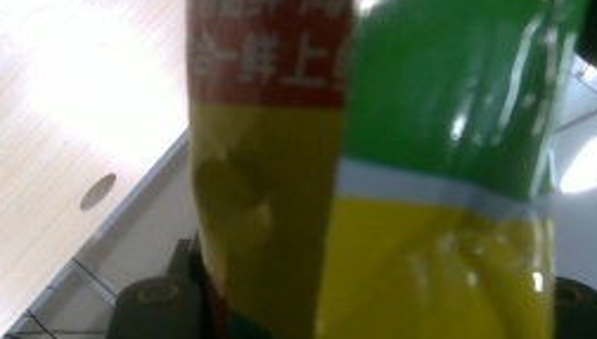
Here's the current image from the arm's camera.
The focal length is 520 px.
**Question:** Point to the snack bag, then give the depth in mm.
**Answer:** <396, 176>, 56 mm

